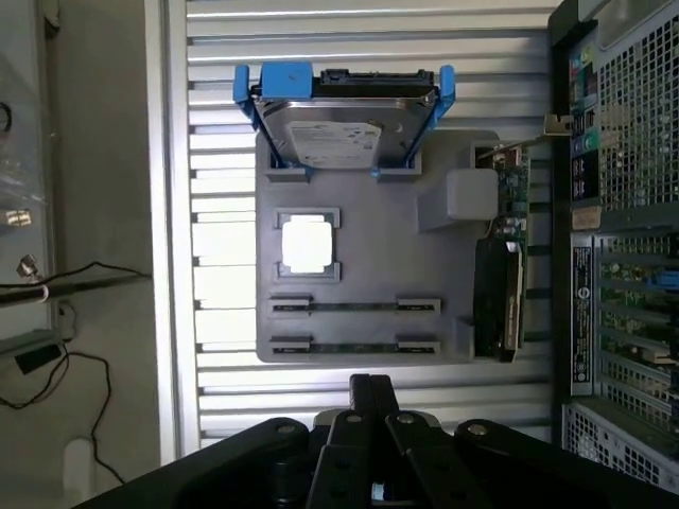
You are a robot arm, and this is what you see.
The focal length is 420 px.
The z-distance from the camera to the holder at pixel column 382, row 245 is 369 millimeters.
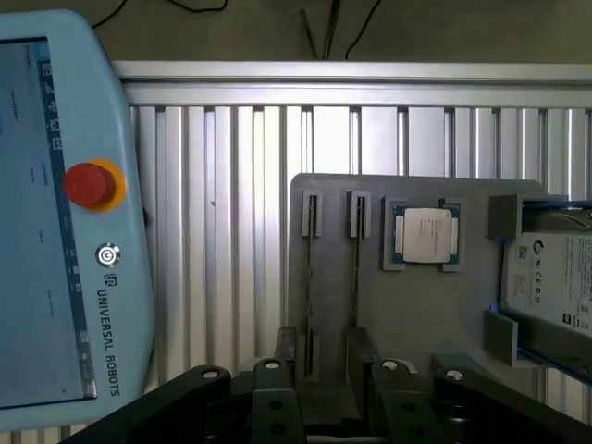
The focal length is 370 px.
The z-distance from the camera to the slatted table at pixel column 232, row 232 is 302 millimeters.
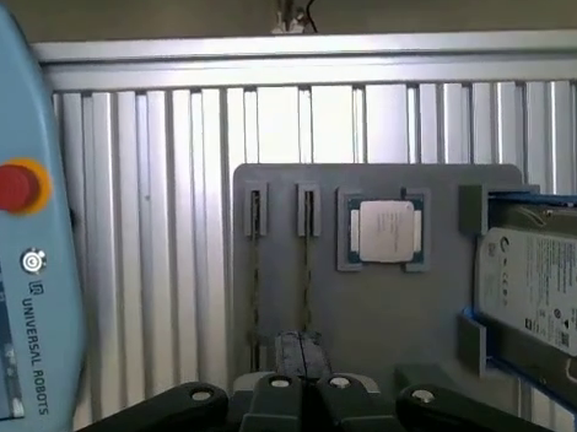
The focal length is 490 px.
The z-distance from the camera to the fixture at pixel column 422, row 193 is 342 millimeters.
